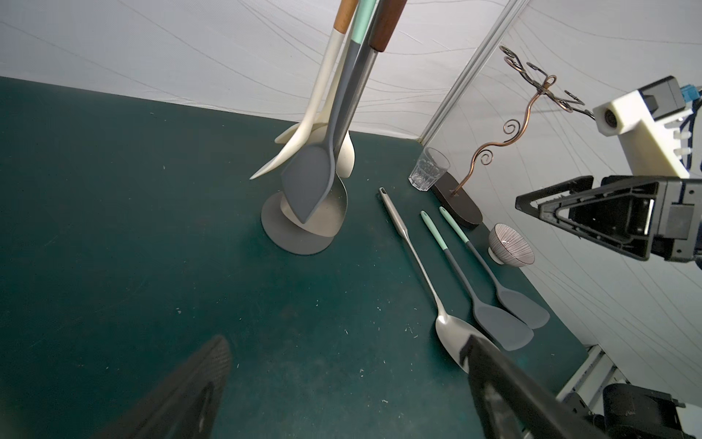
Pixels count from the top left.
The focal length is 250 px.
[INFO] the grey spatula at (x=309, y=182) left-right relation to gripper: Left.
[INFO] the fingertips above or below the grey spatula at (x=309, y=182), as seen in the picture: Below.
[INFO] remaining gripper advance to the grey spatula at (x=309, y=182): 24.2 cm.
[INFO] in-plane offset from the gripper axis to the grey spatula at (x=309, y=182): 4.9 cm left; 2.5 cm down.
